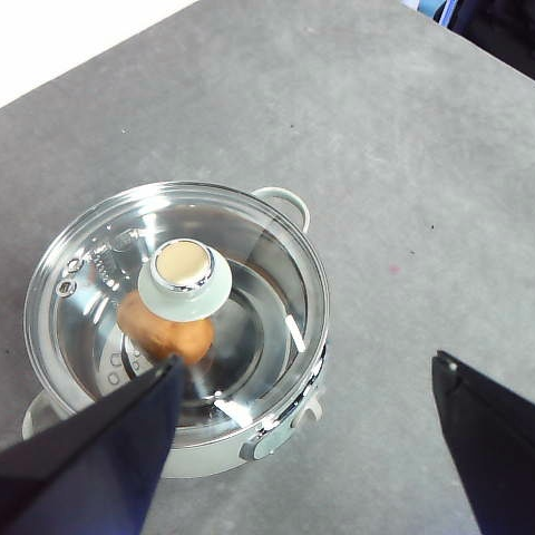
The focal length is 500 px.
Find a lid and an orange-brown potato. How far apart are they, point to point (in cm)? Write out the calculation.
Lid: at (196, 272), depth ≈ 37.1 cm
Orange-brown potato: at (162, 337), depth ≈ 43.3 cm
Offset across the image ≈ 7.0 cm
Depth offset = 43.3 - 37.1 = 6.2 cm
Total distance = √(offset across the image² + depth offset²) = √(7.0² + 6.2²) = 9.4 cm
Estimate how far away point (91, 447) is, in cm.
8.6
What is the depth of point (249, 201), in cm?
47.7
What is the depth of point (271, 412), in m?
0.388
